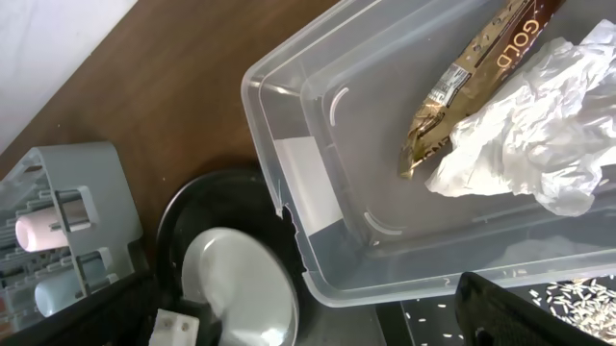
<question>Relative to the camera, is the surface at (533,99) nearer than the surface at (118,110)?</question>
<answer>yes</answer>
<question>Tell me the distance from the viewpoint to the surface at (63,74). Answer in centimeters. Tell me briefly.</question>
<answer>The range from the camera to the surface at (63,74) is 56.3 cm.</answer>
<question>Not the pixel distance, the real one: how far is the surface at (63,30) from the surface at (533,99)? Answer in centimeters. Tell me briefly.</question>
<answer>Going straight from the surface at (63,30) to the surface at (533,99) covers 59.6 cm.</answer>
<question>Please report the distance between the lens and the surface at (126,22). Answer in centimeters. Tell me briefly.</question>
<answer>From the viewpoint of this photo, the surface at (126,22) is 47.5 cm away.</answer>
